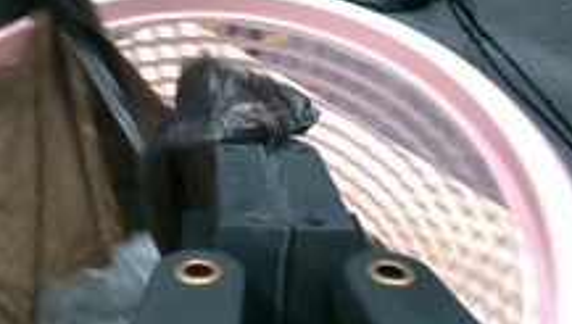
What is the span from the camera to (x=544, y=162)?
23.2cm

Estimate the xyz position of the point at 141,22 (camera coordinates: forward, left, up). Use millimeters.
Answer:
(288, 75, 72)

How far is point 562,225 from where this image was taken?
219 millimetres

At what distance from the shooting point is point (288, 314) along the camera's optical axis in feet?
0.280

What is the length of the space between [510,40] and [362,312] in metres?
1.869

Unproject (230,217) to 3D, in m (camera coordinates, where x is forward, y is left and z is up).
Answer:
(0.085, 0.008, -0.008)

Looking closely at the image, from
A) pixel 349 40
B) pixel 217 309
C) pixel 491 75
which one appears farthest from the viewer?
pixel 491 75

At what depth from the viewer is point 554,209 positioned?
22.2cm

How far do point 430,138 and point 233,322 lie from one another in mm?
220

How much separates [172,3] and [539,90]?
154.1 cm

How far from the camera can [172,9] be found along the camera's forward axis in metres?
0.288

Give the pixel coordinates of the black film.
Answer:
(235,109)

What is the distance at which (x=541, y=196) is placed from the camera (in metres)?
0.226

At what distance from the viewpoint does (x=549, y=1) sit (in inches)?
75.94

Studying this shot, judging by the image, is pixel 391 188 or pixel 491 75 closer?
pixel 391 188

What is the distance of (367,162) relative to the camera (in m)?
0.299

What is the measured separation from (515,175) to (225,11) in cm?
15.3

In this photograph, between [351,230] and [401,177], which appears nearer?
[351,230]
